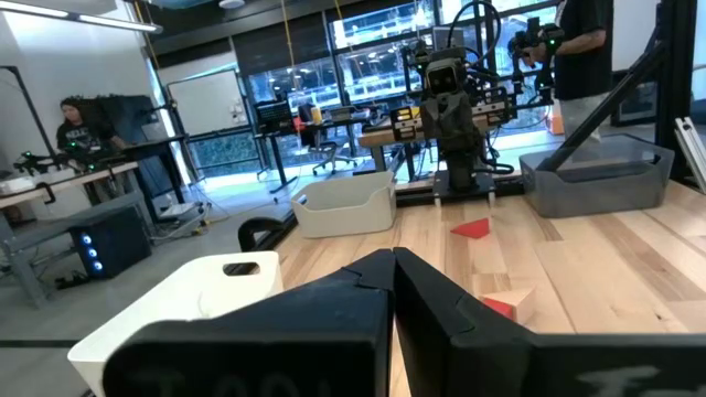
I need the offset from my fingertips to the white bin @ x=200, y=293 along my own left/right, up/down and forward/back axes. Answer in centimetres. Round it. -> left 22 centimeters, down 23 centimeters and forward 32 centimeters
